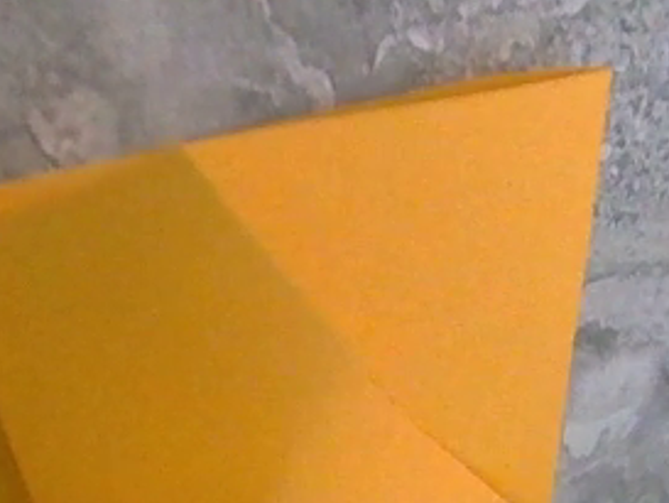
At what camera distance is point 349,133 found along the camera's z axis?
85mm

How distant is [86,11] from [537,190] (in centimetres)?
5.8

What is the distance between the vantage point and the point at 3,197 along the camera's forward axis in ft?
0.211

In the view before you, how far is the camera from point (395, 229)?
92mm

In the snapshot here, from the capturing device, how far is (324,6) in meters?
0.082

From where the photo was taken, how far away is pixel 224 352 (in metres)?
0.080

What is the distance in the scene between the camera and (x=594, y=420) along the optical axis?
0.453ft

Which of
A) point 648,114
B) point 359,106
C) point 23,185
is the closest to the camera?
point 23,185

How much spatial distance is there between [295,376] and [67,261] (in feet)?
0.088

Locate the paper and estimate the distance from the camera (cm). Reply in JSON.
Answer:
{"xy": [172, 381], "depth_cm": 7.7}

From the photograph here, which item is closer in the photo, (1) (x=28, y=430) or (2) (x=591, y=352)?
(1) (x=28, y=430)

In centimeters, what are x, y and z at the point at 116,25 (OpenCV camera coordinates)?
(-1.6, -1.6, 6.8)

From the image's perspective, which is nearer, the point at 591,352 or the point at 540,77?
the point at 540,77

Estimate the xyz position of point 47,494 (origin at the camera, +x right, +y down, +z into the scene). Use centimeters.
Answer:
(-2.2, 1.8, 7.1)

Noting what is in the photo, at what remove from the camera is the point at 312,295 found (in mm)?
87

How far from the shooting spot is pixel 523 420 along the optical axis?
11.6 cm
